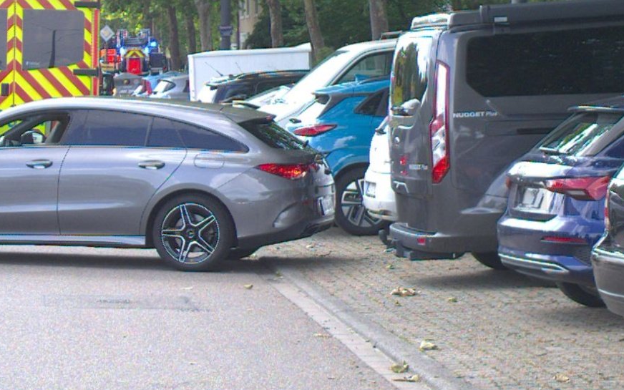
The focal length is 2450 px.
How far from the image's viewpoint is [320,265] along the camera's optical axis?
20.8 meters

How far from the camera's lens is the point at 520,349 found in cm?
1413

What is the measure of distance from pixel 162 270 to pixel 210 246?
0.46 metres

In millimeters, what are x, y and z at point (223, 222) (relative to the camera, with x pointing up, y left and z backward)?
(-227, 735, -20456)

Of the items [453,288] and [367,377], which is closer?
[367,377]

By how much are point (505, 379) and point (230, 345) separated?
2495mm

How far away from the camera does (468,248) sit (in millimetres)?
17897

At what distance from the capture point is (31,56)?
3103cm

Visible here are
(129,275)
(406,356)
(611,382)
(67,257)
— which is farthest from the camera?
(67,257)

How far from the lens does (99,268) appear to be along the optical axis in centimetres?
2051

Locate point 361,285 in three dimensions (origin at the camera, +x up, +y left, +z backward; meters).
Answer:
(-0.70, -0.38, -18.97)

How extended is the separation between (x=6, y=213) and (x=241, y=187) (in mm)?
2046

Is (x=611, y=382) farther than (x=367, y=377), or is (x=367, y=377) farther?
(x=367, y=377)

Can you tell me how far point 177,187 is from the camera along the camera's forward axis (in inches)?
803

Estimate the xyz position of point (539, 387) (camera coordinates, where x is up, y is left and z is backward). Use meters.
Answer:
(-0.95, -1.13, -12.33)

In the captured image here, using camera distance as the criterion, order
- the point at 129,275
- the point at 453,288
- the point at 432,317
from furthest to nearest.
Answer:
the point at 129,275 → the point at 453,288 → the point at 432,317

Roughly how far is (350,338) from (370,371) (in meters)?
1.79

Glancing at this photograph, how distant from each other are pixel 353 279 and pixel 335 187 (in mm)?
1387

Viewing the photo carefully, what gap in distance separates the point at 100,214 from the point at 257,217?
1.36 metres

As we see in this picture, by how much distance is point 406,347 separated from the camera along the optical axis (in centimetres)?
1439

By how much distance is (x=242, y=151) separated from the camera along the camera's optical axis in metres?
20.4

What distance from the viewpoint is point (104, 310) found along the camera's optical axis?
1666 centimetres

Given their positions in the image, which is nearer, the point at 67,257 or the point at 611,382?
the point at 611,382
